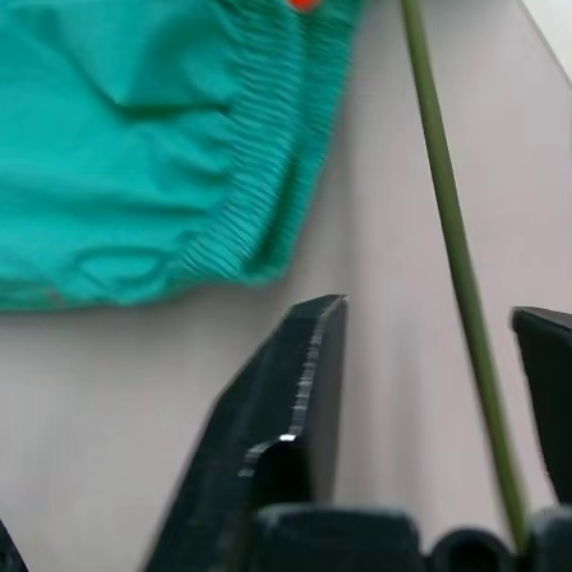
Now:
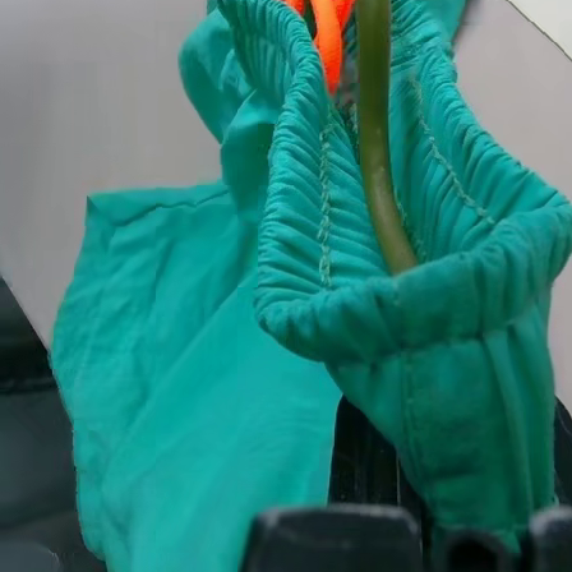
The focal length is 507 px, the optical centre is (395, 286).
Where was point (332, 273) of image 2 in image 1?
moved
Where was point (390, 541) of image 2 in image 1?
on the gripper
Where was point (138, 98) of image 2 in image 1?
out of view
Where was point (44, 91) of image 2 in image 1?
out of view
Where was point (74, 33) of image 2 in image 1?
out of view
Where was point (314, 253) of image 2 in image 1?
moved
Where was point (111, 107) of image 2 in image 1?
out of view
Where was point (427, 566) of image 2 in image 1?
on the gripper
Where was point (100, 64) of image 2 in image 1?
out of view
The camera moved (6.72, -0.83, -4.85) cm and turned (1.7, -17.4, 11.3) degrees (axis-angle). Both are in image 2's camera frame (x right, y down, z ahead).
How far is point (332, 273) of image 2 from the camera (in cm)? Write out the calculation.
In image 1: it moved, so can't triangulate
Depth: about 8.4 cm
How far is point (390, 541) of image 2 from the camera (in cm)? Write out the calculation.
In image 1: it moves with the camera, so can't triangulate
Depth: about 5.3 cm
